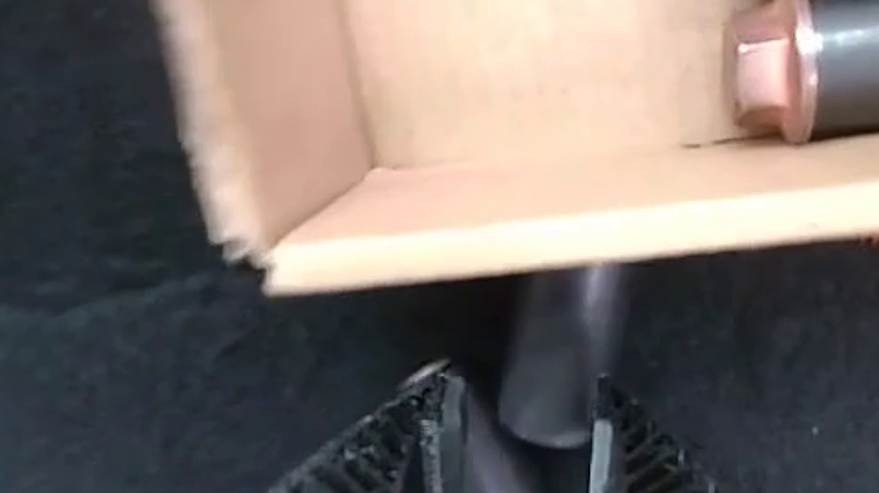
The width of the copper bolt at (772, 73) is 13 mm.
In real life, the copper bolt at (772, 73) is about 20 mm long.
